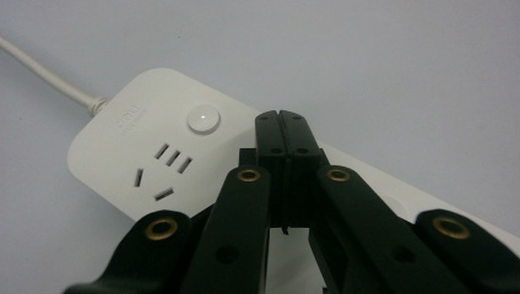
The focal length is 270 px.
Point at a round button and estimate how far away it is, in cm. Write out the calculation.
Position in the image: (204, 119)
Opposite edges: (187, 119), (220, 119)
Size in the image = 220 - 187 = 33 px
Real size ≈ 1.5 cm
Depth = focal length × real size / size in the image = 270 × 1.5 / 33 = 12.3 cm
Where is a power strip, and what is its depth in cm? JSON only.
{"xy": [140, 140], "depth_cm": 11.5}
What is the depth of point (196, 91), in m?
0.13
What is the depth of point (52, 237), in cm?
13.1
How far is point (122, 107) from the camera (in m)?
0.12
